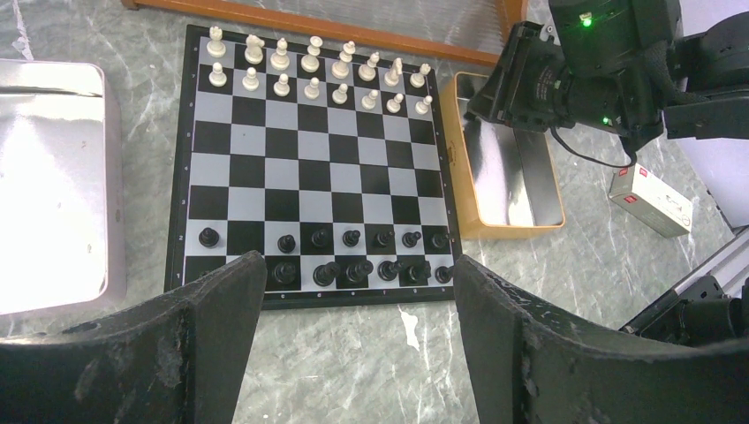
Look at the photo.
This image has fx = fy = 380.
Query: Please say if the shiny metal tray near (61,146) is on the left or right of the tool. Reply in plain English.
Result: For alignment with the shiny metal tray near (61,146), the direction of travel is left.
Query: Sideways distance, fingertips to the black pawn near (209,236)? Round it. Reply in plain English.
Result: The horizontal offset in the image from the tool tip to the black pawn near (209,236) is 0.13 meters left.
Query: The board near (295,165): nearer than 0.5 meters to the end effector's fingertips? Reply YES or NO.
Result: YES
Query: Range to the black pawn near (209,236)? Round it. Reply in plain English.
Result: Seen from the camera, the black pawn near (209,236) lies at a depth of 0.32 meters.
Query: In gripper-forward terms, how far away is the shiny metal tray near (61,146) from the tips? Round it. Reply in plain English.
Result: The axial distance from the jaws to the shiny metal tray near (61,146) is 0.16 meters.
